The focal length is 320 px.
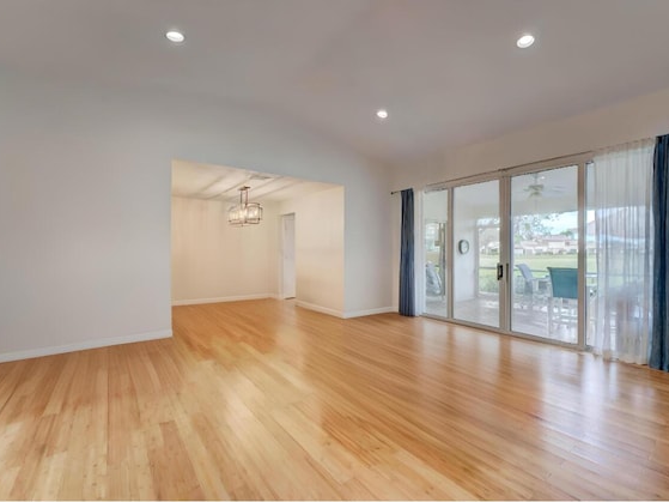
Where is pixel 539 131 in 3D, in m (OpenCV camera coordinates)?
(2.82, -1.64, 4.22)

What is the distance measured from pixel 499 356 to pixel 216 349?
138 inches

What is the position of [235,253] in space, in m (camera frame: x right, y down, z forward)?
(-2.50, 0.06, 8.26)

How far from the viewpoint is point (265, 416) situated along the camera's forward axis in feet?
7.94

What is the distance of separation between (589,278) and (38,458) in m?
5.33

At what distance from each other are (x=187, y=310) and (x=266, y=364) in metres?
4.01

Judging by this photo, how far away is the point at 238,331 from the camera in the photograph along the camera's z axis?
5044 millimetres

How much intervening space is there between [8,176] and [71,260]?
1.10 m

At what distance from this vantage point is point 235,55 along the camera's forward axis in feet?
11.8

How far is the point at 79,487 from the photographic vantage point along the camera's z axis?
173 cm

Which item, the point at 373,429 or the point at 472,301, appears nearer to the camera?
the point at 373,429

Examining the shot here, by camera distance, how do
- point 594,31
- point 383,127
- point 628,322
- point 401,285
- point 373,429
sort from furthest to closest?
point 401,285 → point 383,127 → point 628,322 → point 594,31 → point 373,429

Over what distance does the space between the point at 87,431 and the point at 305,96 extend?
424 cm

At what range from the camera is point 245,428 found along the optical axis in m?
2.25

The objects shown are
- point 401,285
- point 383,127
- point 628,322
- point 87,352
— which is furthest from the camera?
point 401,285

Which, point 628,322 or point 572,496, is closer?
point 572,496

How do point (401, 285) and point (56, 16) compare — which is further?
point (401, 285)

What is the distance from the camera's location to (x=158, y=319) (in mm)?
4604

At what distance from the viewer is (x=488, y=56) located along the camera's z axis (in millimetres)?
3224

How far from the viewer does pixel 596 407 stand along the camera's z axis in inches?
96.0

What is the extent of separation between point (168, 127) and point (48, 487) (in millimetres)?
4125

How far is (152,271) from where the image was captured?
14.9ft

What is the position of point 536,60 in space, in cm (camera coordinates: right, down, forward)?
(208, -195, 314)
